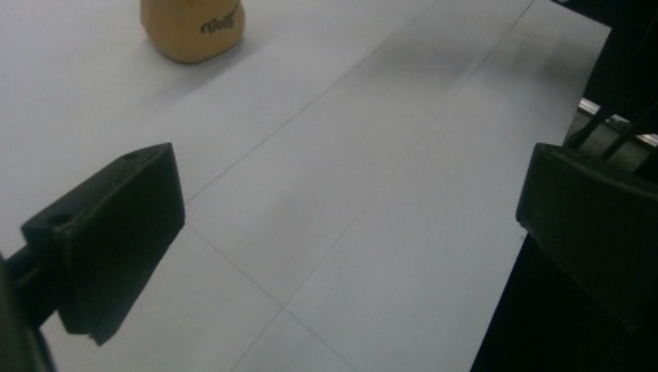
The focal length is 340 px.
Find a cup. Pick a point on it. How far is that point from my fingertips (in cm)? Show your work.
Where the fingertips would meet: at (343, 171), depth ≈ 10.8 cm
Cup: at (193, 27), depth ≈ 26.1 cm
Forward = object depth - fingertip depth = 26.1 - 10.8 = 15.3 cm
Right of the fingertips ≈ -11.0 cm
Down from the fingertips ≈ -11.9 cm
Distance = √(forward² + right² + down²) = √(15.3² + (-11.0)² + (-11.9)²) = 22.3 cm
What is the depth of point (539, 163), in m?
0.08
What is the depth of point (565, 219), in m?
0.07
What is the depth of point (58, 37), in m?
0.28
